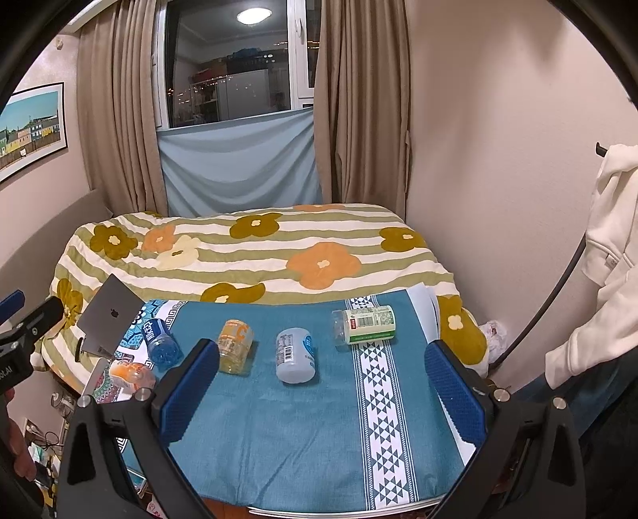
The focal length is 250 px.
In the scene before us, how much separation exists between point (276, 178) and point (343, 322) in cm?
135.7

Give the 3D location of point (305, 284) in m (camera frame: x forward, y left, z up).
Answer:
(0.863, 0.051, -0.041)

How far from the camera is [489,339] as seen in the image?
0.686m

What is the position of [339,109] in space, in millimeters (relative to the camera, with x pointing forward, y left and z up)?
(1188, -116, 939)

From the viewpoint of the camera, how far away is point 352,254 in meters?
0.989

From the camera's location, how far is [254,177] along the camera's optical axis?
4.923 feet

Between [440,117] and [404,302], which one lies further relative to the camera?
[440,117]

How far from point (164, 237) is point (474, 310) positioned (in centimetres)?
156.6

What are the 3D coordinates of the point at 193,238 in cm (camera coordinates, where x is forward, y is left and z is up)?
(110.2, 62.8, 16.8)

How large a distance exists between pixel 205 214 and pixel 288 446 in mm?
1656

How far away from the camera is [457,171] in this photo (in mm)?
878

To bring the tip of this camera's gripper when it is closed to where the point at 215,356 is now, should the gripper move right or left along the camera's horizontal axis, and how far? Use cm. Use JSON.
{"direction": "left", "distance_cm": 5.0}

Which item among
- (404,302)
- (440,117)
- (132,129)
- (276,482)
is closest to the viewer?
(276,482)

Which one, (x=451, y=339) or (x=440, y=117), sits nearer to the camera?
(x=451, y=339)

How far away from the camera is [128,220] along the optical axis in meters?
1.175

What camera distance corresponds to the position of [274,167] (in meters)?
1.483

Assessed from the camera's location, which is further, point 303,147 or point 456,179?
point 303,147

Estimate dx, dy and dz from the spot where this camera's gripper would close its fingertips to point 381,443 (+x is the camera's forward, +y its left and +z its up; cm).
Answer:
(15.3, -8.7, -20.9)

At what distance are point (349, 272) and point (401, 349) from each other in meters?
0.507

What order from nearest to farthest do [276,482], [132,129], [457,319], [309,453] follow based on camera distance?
[276,482] → [309,453] → [457,319] → [132,129]

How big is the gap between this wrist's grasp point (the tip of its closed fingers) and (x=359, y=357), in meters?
0.312

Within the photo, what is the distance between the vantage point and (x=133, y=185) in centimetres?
120.1

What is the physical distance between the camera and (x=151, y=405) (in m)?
0.059

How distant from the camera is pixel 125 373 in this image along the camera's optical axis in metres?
0.301

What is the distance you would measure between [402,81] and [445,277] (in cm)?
114.9

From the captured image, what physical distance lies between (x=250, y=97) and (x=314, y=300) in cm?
133.9

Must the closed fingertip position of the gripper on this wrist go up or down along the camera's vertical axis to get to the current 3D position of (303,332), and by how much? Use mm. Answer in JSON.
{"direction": "down", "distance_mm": 60}
